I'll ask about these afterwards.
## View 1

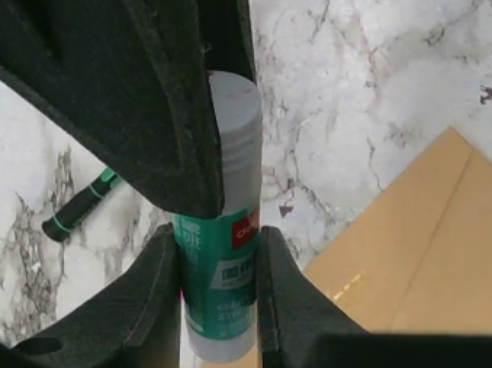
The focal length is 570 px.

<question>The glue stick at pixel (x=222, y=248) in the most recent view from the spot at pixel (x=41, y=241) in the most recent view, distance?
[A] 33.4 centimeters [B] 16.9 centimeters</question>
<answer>A</answer>
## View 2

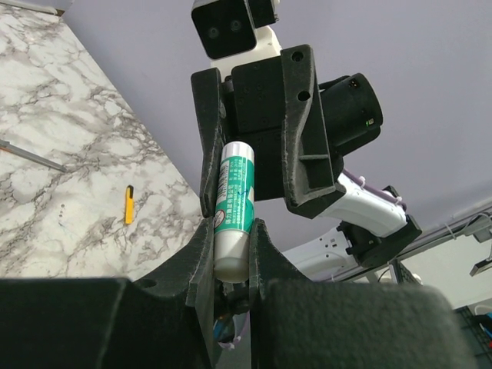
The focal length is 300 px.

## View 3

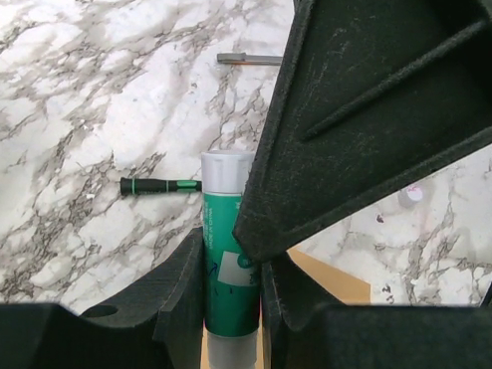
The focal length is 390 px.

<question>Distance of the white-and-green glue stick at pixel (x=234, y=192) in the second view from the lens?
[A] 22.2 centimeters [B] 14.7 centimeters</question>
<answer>B</answer>
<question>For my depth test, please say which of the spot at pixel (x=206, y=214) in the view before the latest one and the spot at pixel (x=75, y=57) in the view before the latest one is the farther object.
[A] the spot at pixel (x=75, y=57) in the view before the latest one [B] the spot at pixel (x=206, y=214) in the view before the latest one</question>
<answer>A</answer>
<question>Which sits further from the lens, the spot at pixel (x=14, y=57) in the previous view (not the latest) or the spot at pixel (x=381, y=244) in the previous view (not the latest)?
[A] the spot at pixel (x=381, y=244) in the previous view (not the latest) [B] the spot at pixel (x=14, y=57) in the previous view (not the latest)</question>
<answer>B</answer>
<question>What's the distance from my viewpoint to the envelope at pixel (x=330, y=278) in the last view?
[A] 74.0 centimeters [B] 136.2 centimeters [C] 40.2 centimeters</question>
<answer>C</answer>
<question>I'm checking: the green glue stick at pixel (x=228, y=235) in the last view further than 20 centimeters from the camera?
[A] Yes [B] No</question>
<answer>B</answer>
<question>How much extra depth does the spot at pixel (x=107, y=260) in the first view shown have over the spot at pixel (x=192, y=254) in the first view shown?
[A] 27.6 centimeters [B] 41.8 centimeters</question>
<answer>A</answer>
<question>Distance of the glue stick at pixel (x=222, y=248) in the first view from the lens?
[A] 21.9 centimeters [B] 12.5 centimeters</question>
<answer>B</answer>
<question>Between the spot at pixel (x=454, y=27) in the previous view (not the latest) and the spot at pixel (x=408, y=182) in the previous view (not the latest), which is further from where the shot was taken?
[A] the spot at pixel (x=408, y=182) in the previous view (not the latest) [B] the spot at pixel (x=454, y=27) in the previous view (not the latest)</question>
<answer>A</answer>
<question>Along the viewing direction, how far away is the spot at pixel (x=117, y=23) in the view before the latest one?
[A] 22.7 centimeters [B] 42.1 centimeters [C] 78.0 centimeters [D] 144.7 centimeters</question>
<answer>C</answer>
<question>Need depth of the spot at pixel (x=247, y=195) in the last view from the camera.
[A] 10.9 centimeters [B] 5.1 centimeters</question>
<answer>A</answer>
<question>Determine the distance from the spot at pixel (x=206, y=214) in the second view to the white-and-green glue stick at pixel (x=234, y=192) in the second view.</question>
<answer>1.7 centimeters</answer>
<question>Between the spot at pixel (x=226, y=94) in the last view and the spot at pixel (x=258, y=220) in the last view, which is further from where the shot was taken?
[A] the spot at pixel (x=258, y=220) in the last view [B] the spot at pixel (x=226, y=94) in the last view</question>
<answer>B</answer>
